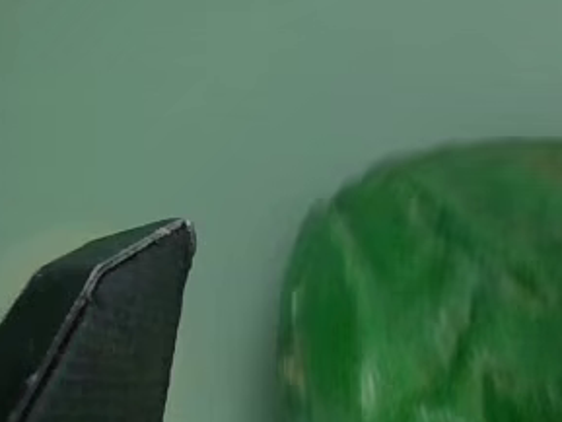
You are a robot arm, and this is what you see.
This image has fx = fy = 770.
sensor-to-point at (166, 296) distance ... 94 millimetres.
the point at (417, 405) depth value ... 84 millimetres.
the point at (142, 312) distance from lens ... 86 millimetres.
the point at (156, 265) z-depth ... 90 millimetres.
